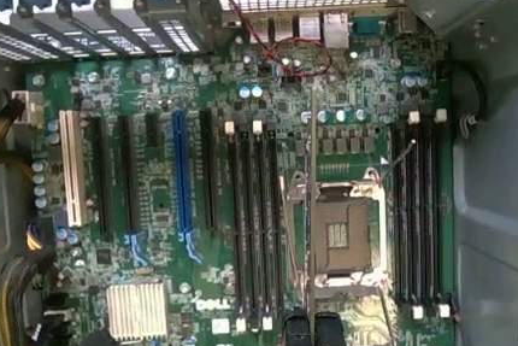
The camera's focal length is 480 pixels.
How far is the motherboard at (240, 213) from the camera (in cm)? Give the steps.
True size ≈ 30.9 cm
Edges: (53, 240), (450, 185)
Size in the image = √((450 - 53)² + (240 - 185)²) = 401 px
Depth = focal length × true size / size in the image = 480 × 30.9 / 401 = 37.0 cm
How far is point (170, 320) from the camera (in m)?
0.374
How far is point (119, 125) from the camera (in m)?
0.354
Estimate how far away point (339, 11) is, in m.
0.326
